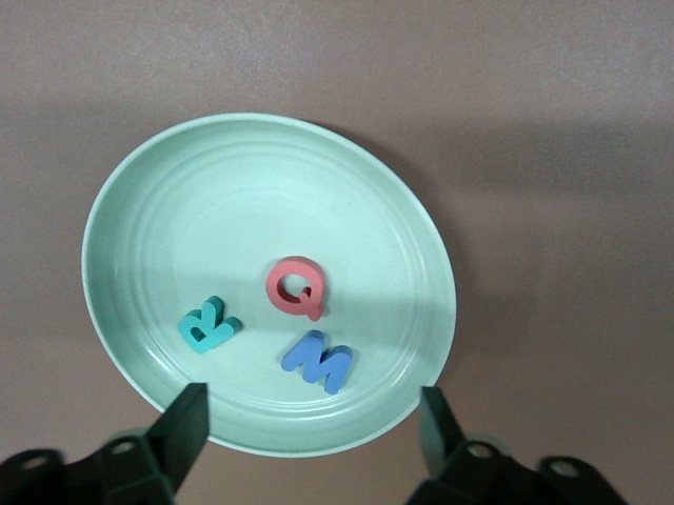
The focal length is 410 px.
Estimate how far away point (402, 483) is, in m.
0.28
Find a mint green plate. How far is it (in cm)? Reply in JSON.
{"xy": [158, 201], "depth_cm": 21.9}
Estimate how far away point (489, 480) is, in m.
0.10
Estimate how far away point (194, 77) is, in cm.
20.2
